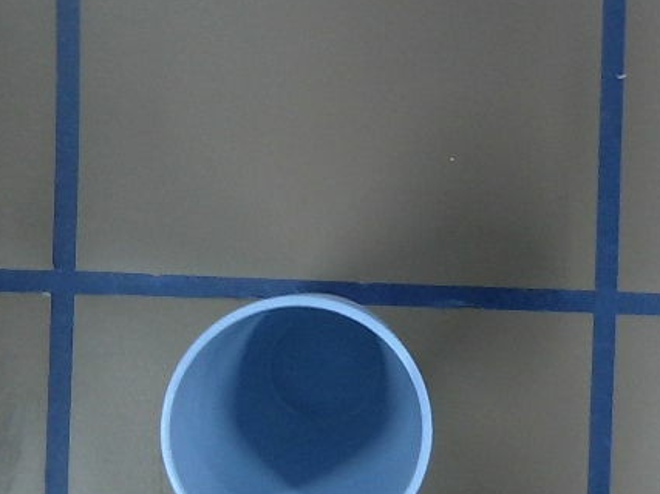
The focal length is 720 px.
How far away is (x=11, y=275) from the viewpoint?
0.316 meters

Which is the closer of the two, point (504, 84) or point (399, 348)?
point (399, 348)

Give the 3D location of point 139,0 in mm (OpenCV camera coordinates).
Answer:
(-79, -103, 311)

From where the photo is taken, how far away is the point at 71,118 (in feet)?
1.029

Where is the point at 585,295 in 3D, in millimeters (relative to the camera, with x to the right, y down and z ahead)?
(109, 21, 299)

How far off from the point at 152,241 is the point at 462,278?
0.133m

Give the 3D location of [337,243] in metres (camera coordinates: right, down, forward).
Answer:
(0.003, -0.002, 0.306)

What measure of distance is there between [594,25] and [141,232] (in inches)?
8.30

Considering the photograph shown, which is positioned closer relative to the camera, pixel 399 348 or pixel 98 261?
pixel 399 348

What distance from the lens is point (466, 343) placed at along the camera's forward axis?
303mm

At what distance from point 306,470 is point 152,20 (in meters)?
0.195

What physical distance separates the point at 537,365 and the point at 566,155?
3.57 inches

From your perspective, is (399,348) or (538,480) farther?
(538,480)

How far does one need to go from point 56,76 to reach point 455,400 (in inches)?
8.57

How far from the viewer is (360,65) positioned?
30.5 centimetres

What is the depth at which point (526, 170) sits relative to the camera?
30.0 cm

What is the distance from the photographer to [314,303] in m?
0.208

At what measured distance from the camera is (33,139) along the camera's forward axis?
1.033ft

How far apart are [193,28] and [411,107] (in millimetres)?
97

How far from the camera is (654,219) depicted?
0.297m

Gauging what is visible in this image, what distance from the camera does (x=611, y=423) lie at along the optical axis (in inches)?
11.77
